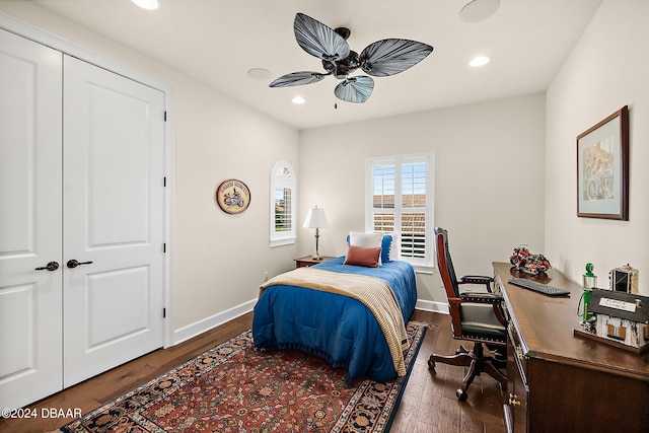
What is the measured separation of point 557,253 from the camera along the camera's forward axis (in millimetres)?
2811

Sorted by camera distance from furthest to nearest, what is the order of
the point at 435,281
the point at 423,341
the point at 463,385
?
the point at 435,281, the point at 423,341, the point at 463,385

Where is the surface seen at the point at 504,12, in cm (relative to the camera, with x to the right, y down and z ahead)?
(128, -145, 201)

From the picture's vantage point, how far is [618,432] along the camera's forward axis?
0.95 metres

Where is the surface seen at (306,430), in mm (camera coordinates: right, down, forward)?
(-111, 1338, 1766)

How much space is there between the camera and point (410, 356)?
8.79 feet

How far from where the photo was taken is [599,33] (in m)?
1.91

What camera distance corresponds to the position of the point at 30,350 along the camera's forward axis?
1984 millimetres

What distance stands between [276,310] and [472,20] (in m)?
2.87

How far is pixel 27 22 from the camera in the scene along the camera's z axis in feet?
6.37

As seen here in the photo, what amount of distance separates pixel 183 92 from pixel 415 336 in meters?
3.62

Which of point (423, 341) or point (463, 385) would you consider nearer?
point (463, 385)

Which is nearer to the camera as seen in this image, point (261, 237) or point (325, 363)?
point (325, 363)

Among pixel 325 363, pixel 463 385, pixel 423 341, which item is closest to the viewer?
pixel 463 385

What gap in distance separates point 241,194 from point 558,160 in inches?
141

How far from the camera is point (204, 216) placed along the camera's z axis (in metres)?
3.25

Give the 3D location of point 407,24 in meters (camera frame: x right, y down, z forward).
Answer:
(0.63, -1.47, 2.16)

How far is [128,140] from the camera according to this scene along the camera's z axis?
252 centimetres

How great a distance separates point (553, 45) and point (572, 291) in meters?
2.03

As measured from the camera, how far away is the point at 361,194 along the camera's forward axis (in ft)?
14.6

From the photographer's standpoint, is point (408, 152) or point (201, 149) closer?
point (201, 149)

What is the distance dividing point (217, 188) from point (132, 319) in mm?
1600

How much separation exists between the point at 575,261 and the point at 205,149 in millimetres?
3697
